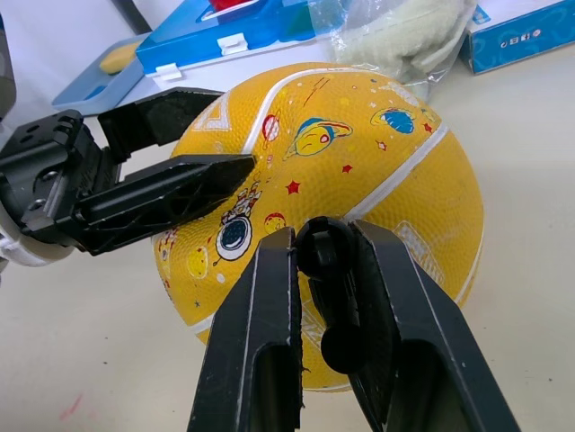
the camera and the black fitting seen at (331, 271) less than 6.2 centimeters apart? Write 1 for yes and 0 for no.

0

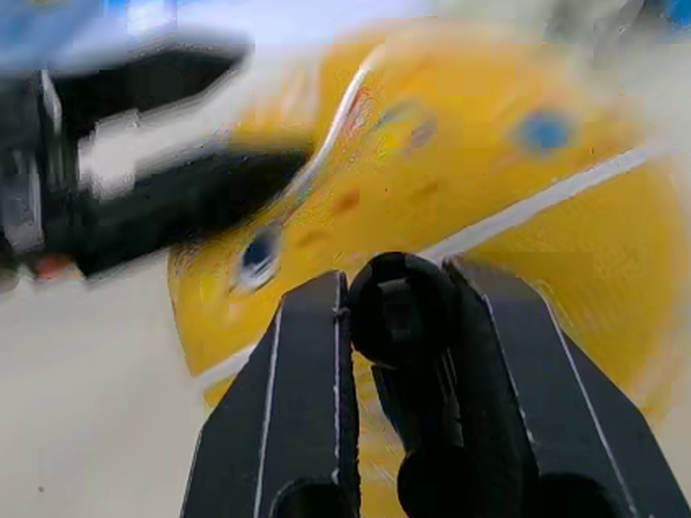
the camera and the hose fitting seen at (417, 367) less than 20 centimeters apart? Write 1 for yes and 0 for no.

1

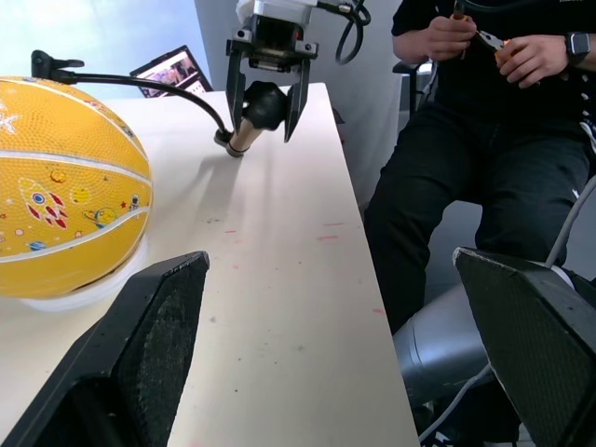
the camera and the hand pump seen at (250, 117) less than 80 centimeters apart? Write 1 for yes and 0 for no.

1

